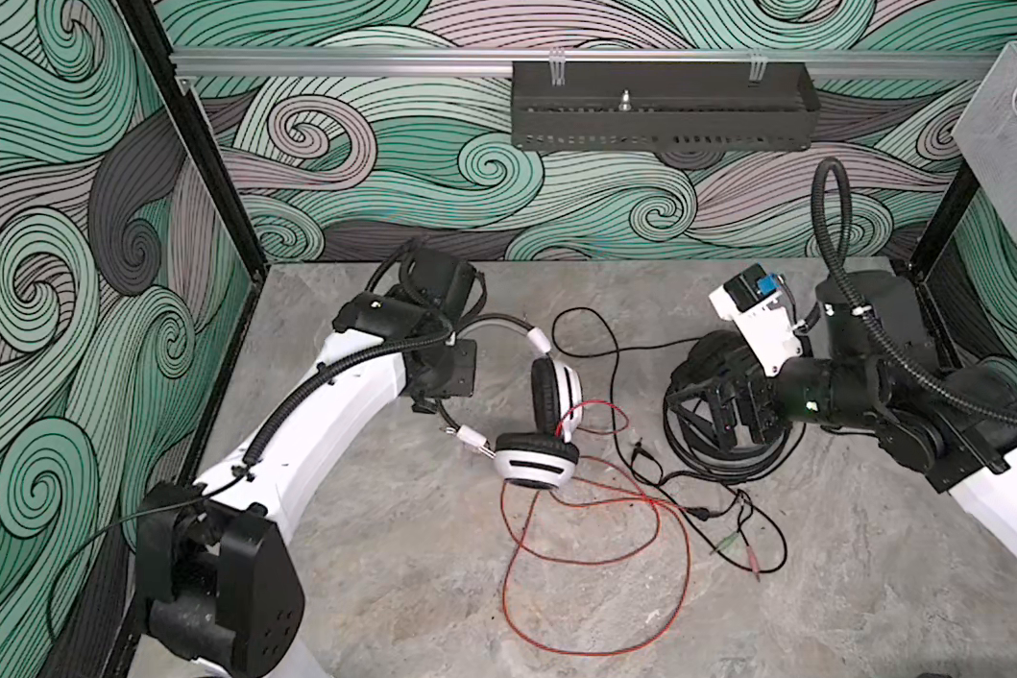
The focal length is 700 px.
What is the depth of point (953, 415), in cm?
46.8
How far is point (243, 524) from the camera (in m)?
0.440
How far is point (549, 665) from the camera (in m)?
0.818
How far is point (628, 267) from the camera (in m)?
1.255
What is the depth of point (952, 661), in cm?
81.8
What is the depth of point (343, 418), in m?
0.530
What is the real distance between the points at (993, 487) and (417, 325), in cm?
44.0
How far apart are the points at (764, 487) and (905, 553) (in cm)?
19.0
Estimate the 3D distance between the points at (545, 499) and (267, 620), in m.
0.530
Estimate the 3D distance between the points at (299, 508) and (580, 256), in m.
0.864
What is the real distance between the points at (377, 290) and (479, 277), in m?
0.542
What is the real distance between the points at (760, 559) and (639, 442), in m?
0.225
